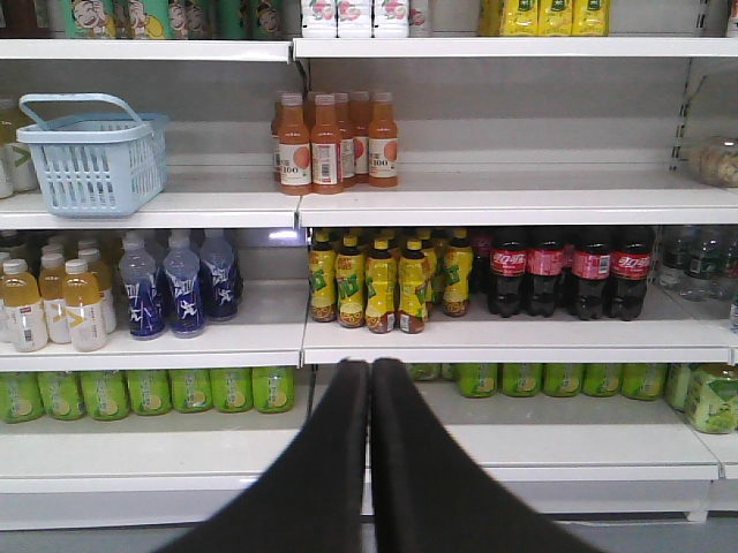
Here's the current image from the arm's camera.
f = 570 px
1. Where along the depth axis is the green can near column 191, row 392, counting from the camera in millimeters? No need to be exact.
Depth: 1363mm.
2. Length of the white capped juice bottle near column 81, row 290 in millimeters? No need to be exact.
I'd say 188mm.
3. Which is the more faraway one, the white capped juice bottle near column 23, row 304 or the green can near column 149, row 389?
The green can is further.
